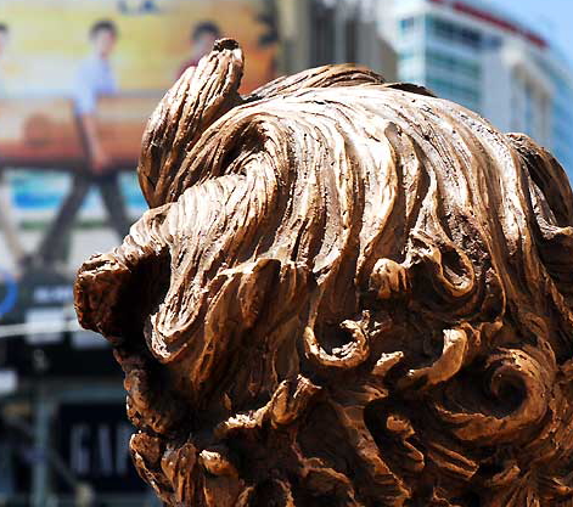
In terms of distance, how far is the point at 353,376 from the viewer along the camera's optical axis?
131cm

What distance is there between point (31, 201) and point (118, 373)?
694 centimetres

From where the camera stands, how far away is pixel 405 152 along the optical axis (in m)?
1.42

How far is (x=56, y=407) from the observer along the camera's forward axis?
47.0 metres

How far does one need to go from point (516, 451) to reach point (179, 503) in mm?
314

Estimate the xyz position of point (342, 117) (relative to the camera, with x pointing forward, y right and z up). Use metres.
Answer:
(1.46, 0.05, 0.13)

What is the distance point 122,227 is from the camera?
42.1m

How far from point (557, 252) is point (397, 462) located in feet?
0.87

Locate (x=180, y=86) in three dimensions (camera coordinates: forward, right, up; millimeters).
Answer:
(1617, -112, 176)

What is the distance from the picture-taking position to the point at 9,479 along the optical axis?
48.0 m

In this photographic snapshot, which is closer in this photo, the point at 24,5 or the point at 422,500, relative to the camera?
the point at 422,500

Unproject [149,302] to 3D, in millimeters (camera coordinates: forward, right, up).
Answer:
(1419, -128, -45)

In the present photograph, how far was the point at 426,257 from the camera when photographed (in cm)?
132

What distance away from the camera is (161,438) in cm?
140

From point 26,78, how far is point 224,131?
1690 inches

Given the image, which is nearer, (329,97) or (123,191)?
(329,97)

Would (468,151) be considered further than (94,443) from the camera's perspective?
No

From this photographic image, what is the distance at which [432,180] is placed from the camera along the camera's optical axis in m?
1.40

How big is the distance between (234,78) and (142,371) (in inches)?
14.6

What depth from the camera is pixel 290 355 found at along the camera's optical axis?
132cm

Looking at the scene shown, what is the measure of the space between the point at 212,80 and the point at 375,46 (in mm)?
49936
